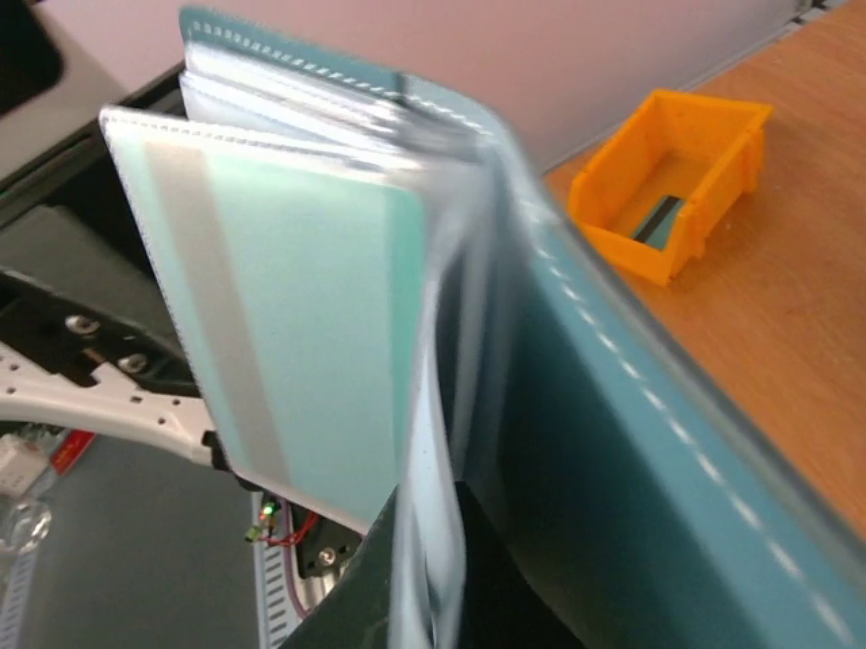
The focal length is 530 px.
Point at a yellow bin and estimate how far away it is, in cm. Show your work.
Pixel: (656, 188)
Edges: (622, 127), (723, 211)
Size in pixels = √((723 − 622)² + (211 − 127)²) = 131 px
Physical size ≈ 12.8 cm
Distance from the camera = focal length × physical size / size in pixels = 530 × 12.8 / 131 = 51.8 cm
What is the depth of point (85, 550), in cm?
64.3
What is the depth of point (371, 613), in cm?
5.5
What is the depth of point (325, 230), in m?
0.10
